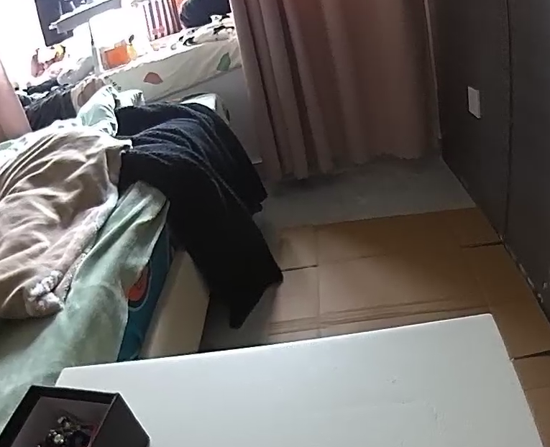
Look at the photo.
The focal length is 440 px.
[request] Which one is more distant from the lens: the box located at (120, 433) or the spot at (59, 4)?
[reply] the spot at (59, 4)
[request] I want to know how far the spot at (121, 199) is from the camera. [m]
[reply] 0.830 meters
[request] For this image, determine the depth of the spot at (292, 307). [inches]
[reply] 44.6 inches
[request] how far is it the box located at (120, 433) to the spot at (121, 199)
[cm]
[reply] 60.6 centimeters
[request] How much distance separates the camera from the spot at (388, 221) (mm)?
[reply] 1403 millimeters
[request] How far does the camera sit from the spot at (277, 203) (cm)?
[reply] 168.7 centimeters
